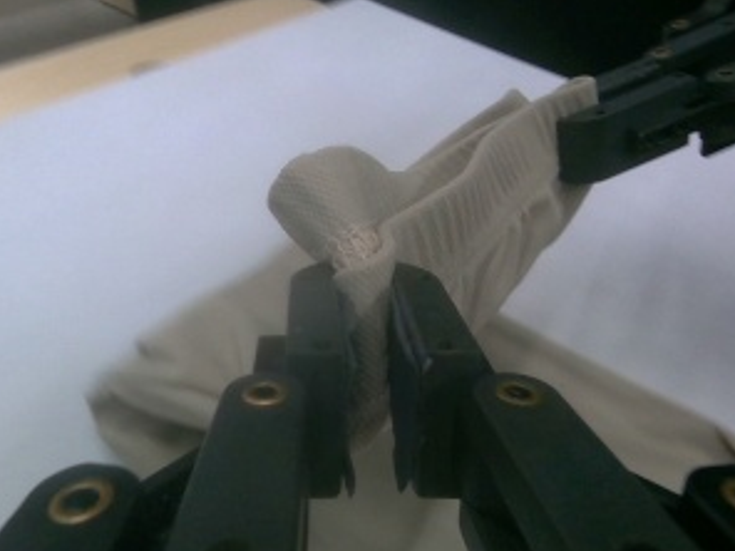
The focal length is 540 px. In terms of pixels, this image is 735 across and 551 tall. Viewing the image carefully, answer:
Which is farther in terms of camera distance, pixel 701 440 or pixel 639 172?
pixel 639 172

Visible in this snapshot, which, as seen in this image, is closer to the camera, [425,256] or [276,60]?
[425,256]

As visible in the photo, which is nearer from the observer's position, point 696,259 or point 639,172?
point 696,259

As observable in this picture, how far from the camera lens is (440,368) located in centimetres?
7.6

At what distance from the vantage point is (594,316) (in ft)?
0.946

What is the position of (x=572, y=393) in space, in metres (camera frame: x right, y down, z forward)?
(0.089, 0.052, 0.247)

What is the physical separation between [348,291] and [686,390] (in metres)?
0.228

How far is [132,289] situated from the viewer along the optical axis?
0.786 ft

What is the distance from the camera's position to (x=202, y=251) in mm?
264

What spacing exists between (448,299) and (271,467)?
1.86 inches

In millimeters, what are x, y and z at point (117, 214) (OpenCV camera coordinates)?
(-132, -32, 272)

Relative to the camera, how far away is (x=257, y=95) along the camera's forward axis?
1.269 ft

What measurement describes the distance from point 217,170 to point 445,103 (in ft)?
0.661

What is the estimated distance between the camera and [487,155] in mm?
151

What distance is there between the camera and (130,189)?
11.32 inches

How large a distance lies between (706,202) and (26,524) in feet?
1.432

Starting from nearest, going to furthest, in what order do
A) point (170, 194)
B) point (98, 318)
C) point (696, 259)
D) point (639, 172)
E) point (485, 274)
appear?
point (485, 274), point (98, 318), point (170, 194), point (696, 259), point (639, 172)

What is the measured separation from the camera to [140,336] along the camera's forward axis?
22.2 centimetres

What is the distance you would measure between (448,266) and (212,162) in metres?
0.226

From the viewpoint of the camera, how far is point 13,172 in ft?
0.918

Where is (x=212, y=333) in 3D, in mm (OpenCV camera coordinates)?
(-67, 25, 225)

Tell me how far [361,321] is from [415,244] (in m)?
0.033

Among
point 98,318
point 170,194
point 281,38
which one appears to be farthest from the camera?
point 281,38
